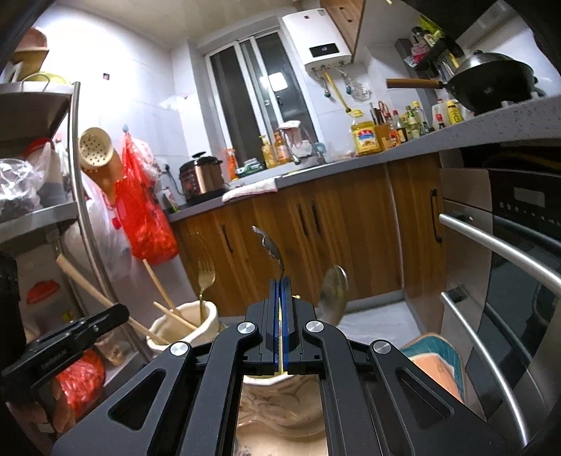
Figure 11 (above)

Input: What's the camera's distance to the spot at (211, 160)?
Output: The z-distance from the camera to the spot at (211, 160) is 1189 millimetres.
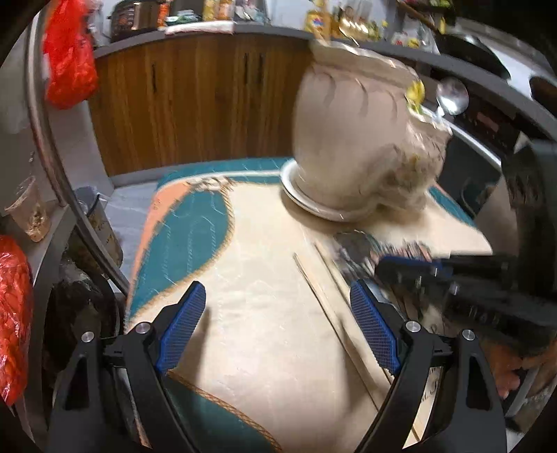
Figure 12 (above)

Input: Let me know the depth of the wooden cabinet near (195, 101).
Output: The camera is separated from the wooden cabinet near (195, 101) by 776 millimetres.
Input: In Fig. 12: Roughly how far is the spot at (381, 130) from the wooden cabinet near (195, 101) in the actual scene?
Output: Measured in 3D, the distance from the spot at (381, 130) to the wooden cabinet near (195, 101) is 924 millimetres.
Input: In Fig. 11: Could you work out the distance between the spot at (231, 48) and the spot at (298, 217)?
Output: The segment joining the spot at (231, 48) and the spot at (298, 217) has a length of 1757 millimetres.
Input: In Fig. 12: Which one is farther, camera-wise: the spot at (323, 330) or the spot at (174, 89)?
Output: Comparing the spot at (174, 89) and the spot at (323, 330), the more distant object is the spot at (174, 89).
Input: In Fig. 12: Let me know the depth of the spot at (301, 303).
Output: The picture puts the spot at (301, 303) at a depth of 140 millimetres.
